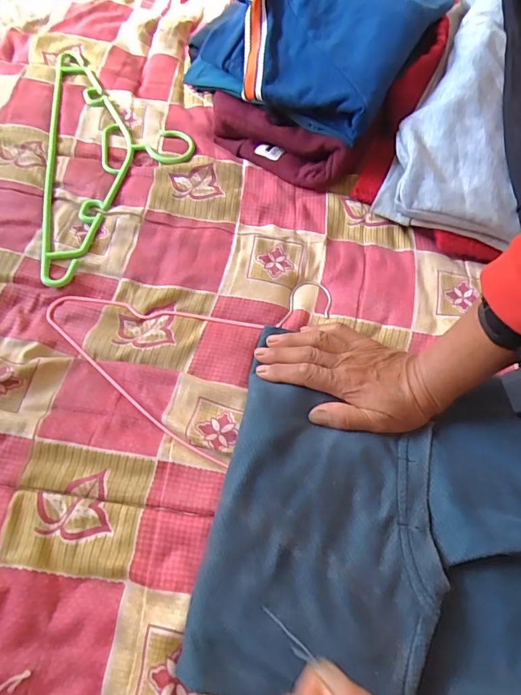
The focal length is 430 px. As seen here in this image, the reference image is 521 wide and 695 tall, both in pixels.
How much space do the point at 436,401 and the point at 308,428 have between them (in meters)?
0.113

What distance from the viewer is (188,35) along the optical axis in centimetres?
64.1

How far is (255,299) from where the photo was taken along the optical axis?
0.447 meters

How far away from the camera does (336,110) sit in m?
0.465

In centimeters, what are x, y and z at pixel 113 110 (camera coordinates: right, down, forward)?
(-18.8, -30.4, 55.4)

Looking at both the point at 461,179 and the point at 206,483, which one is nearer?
the point at 206,483

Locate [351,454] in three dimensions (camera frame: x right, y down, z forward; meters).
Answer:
(0.076, 0.089, 0.361)

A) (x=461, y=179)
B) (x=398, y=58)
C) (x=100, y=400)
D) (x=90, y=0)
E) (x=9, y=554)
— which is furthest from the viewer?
(x=90, y=0)

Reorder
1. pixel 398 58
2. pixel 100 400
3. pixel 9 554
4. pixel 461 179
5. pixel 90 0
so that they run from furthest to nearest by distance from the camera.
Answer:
pixel 90 0 > pixel 398 58 > pixel 461 179 > pixel 100 400 > pixel 9 554

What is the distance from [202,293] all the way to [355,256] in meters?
0.175

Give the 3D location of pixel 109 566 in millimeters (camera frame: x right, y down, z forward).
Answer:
(-112, 163, 322)

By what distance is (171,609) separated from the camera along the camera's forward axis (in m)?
0.311

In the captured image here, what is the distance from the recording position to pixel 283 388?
0.392 metres

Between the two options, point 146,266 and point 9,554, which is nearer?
point 9,554

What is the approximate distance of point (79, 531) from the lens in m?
0.333

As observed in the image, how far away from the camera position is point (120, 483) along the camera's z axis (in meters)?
0.351

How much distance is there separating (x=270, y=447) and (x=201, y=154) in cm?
37.8

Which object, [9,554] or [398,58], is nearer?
[9,554]

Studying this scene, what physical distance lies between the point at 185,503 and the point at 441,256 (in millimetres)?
373

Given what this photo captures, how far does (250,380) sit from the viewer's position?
0.401 m

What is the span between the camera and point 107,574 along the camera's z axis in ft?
1.054

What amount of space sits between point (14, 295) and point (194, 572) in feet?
1.020

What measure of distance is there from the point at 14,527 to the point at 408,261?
447mm
